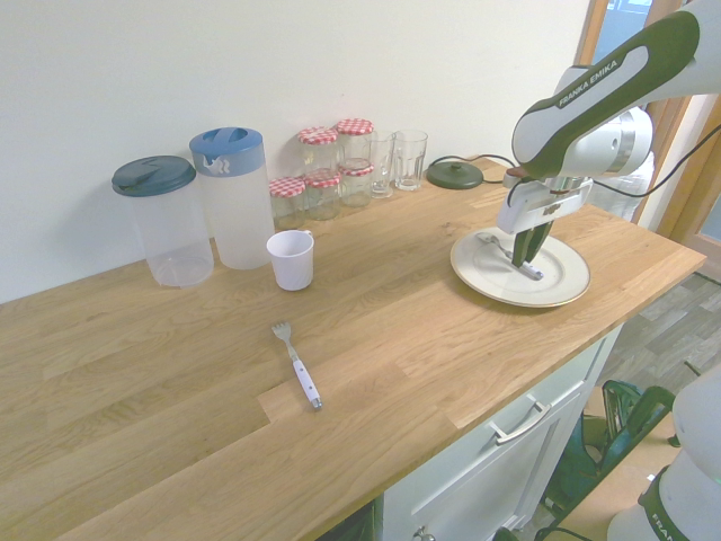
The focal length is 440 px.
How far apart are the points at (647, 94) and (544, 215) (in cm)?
32.2
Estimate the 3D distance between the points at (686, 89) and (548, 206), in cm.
32.5
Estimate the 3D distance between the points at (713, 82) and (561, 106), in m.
0.147
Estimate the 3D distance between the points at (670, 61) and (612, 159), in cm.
17.6
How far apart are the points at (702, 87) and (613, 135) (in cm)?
14.1
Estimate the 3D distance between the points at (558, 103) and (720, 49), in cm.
16.4
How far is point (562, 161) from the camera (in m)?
0.559
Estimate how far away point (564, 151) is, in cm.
54.5
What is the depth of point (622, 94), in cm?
44.9
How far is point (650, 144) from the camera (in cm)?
56.6
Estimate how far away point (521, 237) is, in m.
0.792
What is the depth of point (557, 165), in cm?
56.2
